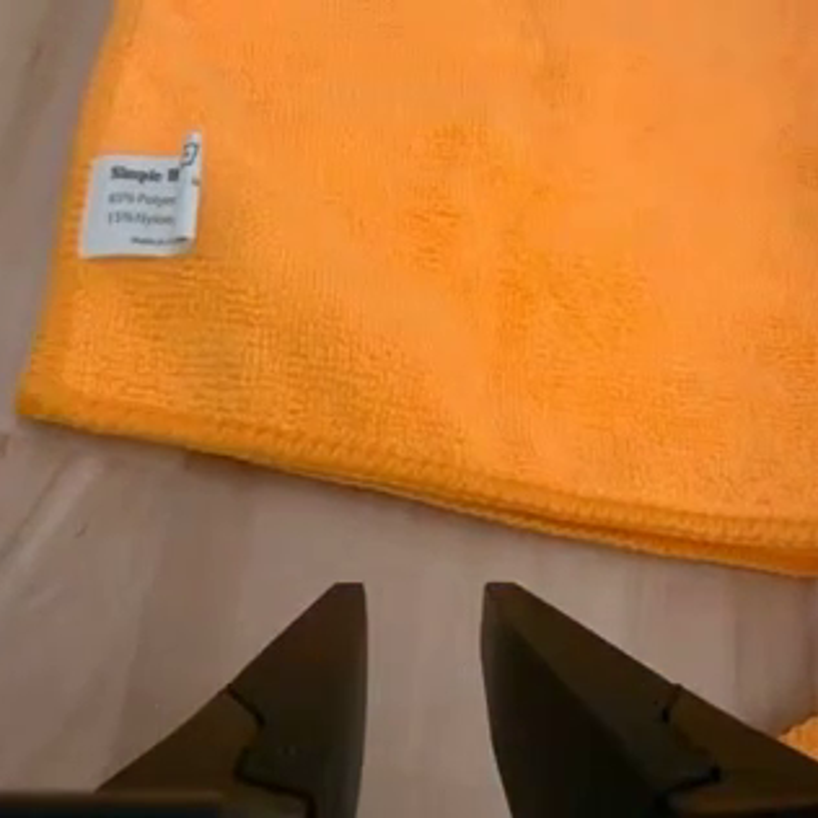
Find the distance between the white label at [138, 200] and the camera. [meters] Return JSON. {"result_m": 0.163}
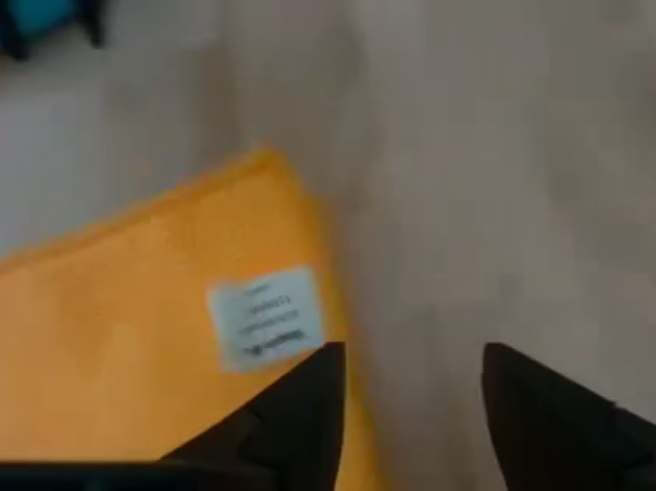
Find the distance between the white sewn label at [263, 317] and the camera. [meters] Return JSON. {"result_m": 0.137}
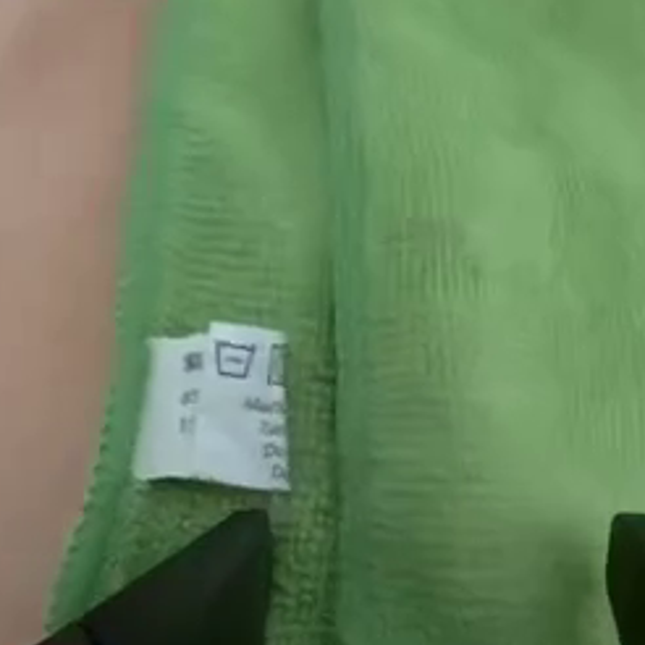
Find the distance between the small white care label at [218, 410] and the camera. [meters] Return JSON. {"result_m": 0.109}
